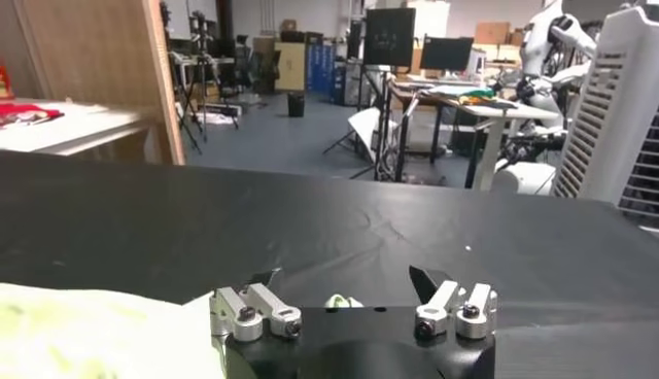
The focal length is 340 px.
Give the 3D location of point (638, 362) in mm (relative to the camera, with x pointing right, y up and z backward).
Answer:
(249, -135, -272)

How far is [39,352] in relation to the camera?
0.244 metres

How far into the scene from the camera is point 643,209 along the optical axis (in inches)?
37.12

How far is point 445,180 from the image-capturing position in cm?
297.3

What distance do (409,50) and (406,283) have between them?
1.950 m

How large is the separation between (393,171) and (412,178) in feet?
0.825

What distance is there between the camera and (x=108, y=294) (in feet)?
0.980

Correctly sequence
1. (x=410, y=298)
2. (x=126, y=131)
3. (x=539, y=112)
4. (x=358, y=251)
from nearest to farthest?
(x=410, y=298) < (x=358, y=251) < (x=126, y=131) < (x=539, y=112)

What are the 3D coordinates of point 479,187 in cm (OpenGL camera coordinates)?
(72.9, 3.4, -165.9)

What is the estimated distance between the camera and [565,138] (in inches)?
50.81

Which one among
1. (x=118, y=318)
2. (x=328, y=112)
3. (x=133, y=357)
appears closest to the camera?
(x=133, y=357)

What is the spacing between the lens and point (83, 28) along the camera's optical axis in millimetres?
1325

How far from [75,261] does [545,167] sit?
2.888m

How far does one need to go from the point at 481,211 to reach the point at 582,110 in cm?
95.4

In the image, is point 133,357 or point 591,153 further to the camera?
point 591,153

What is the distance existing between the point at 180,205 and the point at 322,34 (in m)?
7.679

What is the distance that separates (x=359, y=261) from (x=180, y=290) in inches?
7.44

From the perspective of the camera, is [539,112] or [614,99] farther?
[539,112]

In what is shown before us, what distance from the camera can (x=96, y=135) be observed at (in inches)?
37.44

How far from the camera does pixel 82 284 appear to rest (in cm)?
32.8

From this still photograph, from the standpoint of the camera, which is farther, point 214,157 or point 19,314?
point 214,157

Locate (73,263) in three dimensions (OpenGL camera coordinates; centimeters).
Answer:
(-27.6, -7.3, -35.9)

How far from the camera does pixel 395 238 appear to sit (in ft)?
1.425
